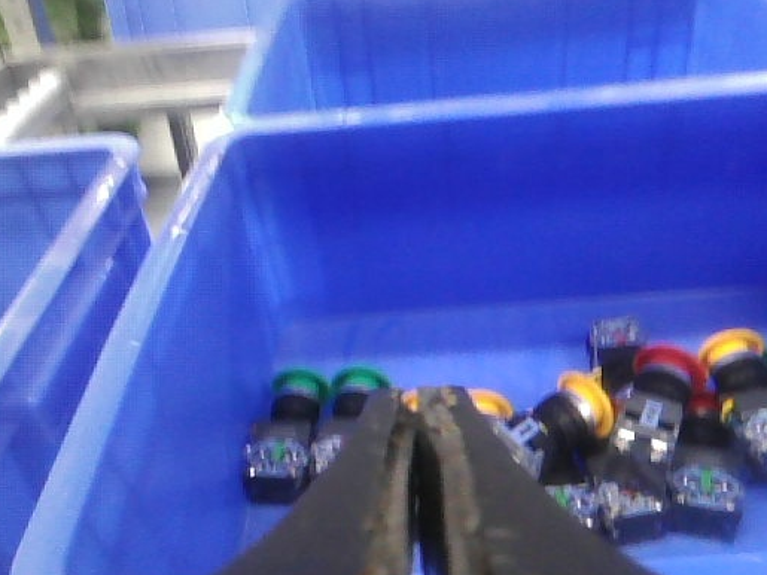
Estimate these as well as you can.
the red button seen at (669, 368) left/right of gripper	right
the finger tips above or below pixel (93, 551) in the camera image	above
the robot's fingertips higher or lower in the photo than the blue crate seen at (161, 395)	lower
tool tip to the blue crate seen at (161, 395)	21.8 cm
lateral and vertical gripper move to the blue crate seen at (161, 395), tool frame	left 10.2 cm, then down 8.3 cm
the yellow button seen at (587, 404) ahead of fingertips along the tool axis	23.8 cm
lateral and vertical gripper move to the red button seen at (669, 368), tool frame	right 14.3 cm, then down 11.6 cm
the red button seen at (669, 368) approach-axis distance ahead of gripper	25.7 cm
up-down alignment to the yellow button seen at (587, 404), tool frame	down 12.7 cm
